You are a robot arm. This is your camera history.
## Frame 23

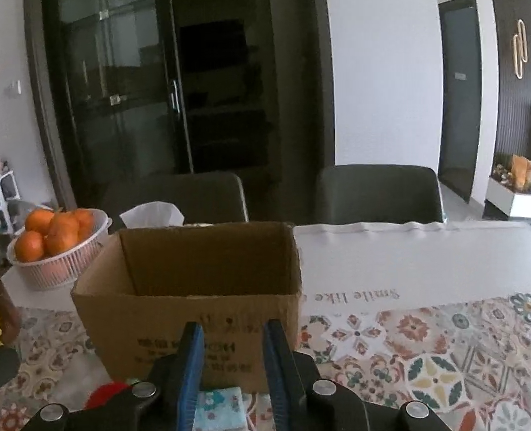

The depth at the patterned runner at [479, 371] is 0.31 m.
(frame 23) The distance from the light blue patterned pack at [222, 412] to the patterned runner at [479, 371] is 0.34 m.
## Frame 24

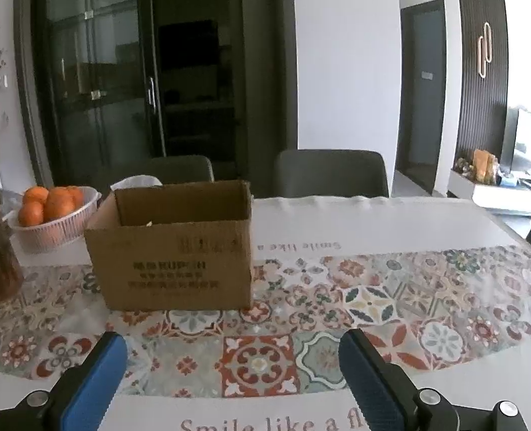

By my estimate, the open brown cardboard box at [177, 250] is 0.39 m from the camera.
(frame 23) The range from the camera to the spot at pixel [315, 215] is 0.75 m.
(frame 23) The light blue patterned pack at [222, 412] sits 0.27 m from the camera.
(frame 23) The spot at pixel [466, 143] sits 2.49 m from the camera.
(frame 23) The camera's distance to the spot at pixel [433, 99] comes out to 1.35 m.
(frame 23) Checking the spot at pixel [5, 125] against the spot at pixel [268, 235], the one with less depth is the spot at pixel [268, 235].
